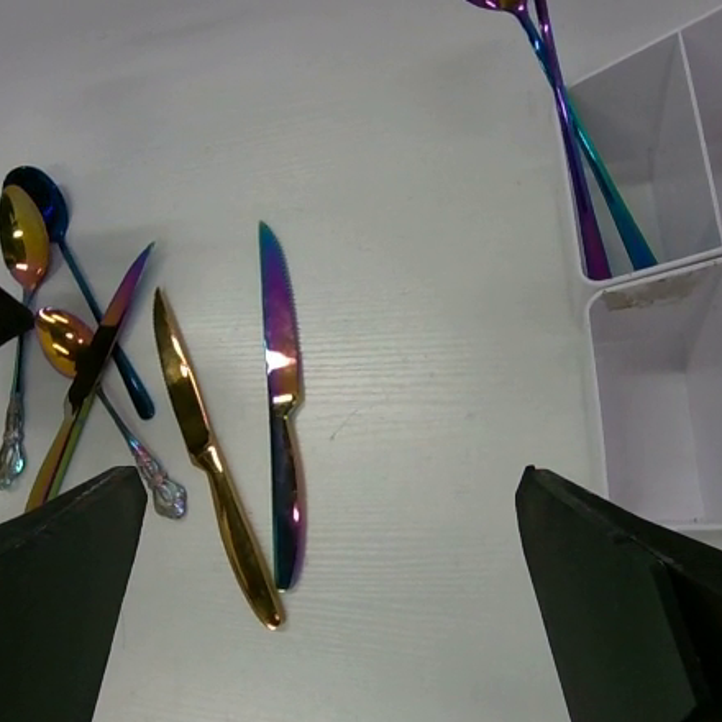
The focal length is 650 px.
Find the left/right offset of the gold knife near (245, 557) relative to the tips of the gripper.
(a) left: 4 centimeters
(b) right: 4 centimeters
(a) left: 4 centimeters
Tell me how far the end effector's fingertips are from the gold-purple knife near (278, 302).
(a) 16 centimeters
(b) 24 centimeters
(b) 24 centimeters
can u tell if the blue spoon near (38, 184) is left or right of gripper
(a) right
(b) left
(b) left
How far does the TCP still need to travel forward to reach the level of the blue spoon near (38, 184)?
(a) 16 centimeters
(b) 22 centimeters
(c) 31 centimeters
(c) 31 centimeters
Straight-line distance, gripper fingertips to the gold spoon near (63, 335)?
(a) 20 centimeters
(b) 32 centimeters
(b) 32 centimeters
After a 3 centimeters push forward along its pointing axis, is the end effector still shy of the gold knife near (245, 557)?
(a) Yes
(b) No
(a) Yes
